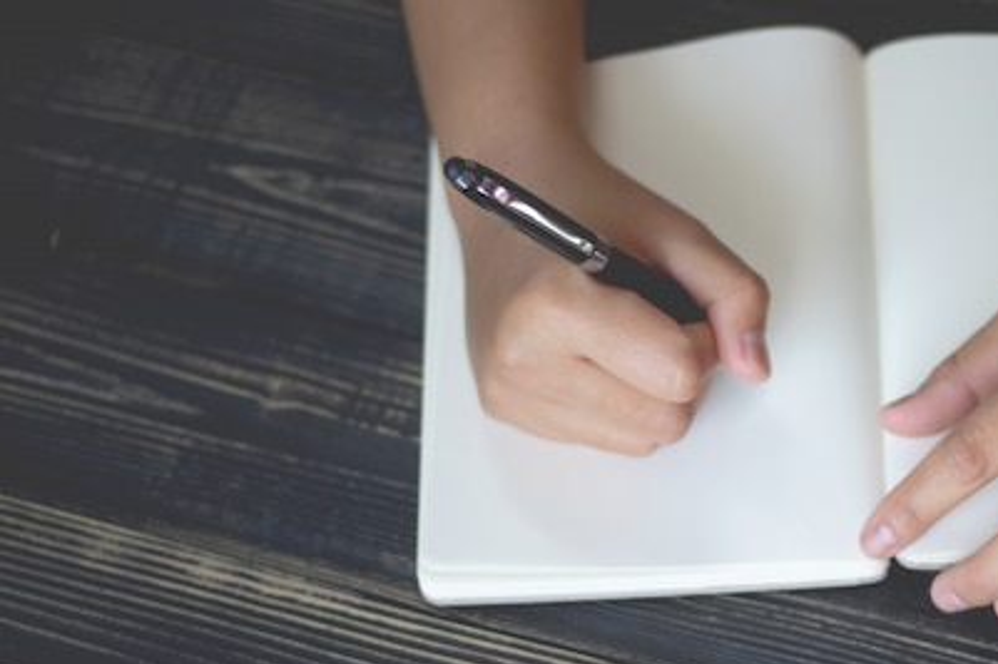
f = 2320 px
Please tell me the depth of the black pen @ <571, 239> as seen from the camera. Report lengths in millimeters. approximately 684mm
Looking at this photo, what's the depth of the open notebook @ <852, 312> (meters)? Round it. approximately 0.78m
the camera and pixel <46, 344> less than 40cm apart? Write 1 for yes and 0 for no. 0
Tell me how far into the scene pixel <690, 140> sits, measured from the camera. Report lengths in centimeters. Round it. approximately 81cm
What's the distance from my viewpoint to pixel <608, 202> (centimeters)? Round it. approximately 74cm
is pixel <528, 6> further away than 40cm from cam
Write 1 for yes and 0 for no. 1
